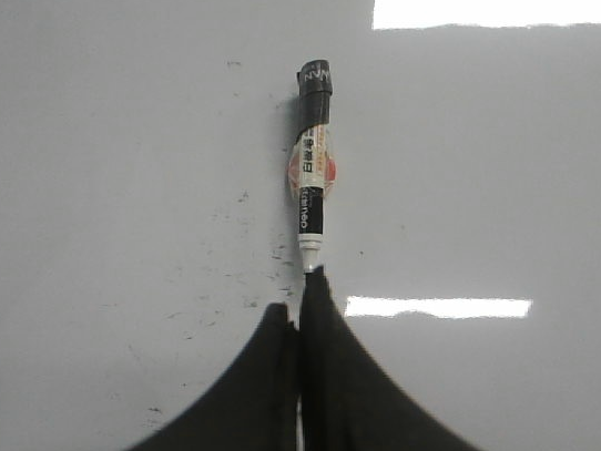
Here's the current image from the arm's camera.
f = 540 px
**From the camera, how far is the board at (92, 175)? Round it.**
35 cm

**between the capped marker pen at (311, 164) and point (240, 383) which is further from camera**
the capped marker pen at (311, 164)

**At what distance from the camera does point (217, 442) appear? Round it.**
7 cm

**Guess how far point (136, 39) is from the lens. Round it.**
37 cm

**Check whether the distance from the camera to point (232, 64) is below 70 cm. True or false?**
true

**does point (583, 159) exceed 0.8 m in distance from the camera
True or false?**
false

